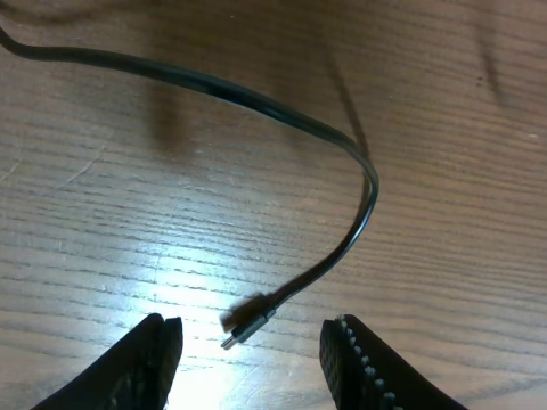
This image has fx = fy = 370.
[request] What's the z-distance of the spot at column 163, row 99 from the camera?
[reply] The spot at column 163, row 99 sits 132 millimeters from the camera.
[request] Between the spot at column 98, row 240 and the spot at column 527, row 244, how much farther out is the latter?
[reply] The depth of the spot at column 527, row 244 exceeds that of the spot at column 98, row 240 by 43 millimeters.
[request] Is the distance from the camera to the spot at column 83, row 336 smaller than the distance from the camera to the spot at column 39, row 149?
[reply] No.
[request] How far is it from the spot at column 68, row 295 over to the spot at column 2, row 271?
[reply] The spot at column 68, row 295 and the spot at column 2, row 271 are 26 millimeters apart.
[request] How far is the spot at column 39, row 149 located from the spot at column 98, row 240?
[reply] The distance of the spot at column 39, row 149 from the spot at column 98, row 240 is about 40 millimeters.
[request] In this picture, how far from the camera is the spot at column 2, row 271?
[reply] The z-distance from the camera to the spot at column 2, row 271 is 138 millimeters.
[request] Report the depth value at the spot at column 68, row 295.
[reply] The picture puts the spot at column 68, row 295 at a depth of 146 millimeters.
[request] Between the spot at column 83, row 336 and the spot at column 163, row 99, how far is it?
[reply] The vector from the spot at column 163, row 99 to the spot at column 83, row 336 has a length of 105 millimeters.
